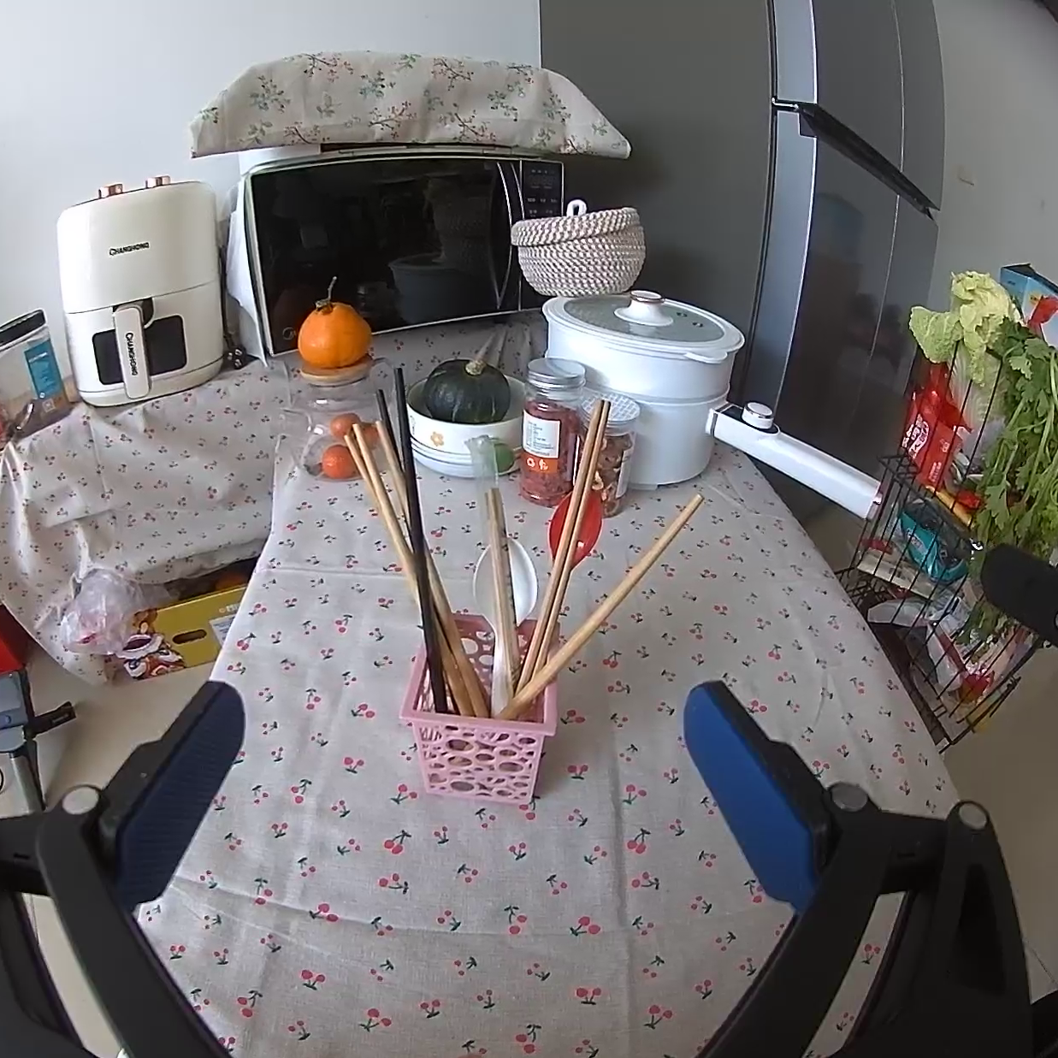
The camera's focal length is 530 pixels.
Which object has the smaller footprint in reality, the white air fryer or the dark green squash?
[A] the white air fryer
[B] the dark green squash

[B]

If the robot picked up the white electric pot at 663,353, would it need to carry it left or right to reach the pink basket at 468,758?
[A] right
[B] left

[B]

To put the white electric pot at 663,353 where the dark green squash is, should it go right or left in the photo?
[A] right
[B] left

[B]

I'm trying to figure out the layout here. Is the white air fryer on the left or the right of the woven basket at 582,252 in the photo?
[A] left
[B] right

[A]

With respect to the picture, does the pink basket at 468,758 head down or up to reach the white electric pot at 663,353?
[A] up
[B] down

[A]

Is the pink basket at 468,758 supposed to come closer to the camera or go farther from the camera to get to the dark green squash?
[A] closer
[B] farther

[B]

